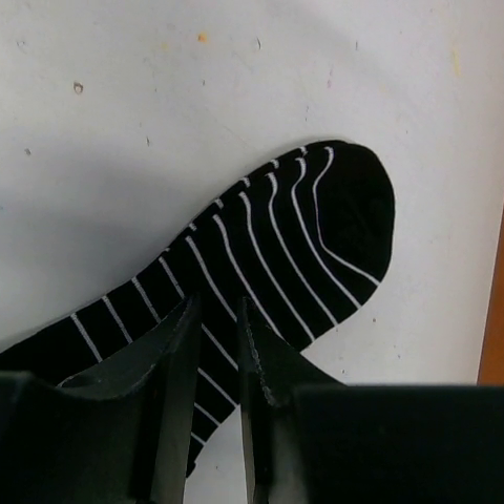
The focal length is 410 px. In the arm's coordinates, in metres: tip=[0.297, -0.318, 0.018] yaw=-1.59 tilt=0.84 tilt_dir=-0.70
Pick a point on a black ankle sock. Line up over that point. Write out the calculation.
Black ankle sock: pixel (295, 238)
Where the gripper would land: (215, 303)
Offset right in the picture: about 0.035 m
Offset up in the picture: about 0.021 m
Picture right, in the arm's axes = (cos(yaw), sin(yaw)) = (cos(-1.59), sin(-1.59)) = (-0.019, -1.000)
Picture up, in the arm's axes = (-sin(yaw), cos(yaw)) = (1.000, -0.019)
Move = offset right * picture right + offset up * picture up = 0.035 * (-0.019, -1.000) + 0.021 * (1.000, -0.019) = (0.020, -0.035) m
Goal = tip + move = (0.297, -0.318) + (0.020, -0.035) = (0.317, -0.353) m
Distance to move = sqrt(0.020^2 + (-0.035)^2) = 0.040 m
Lined up before moving (within 0.02 m)? 0.040 >= 0.02, so no
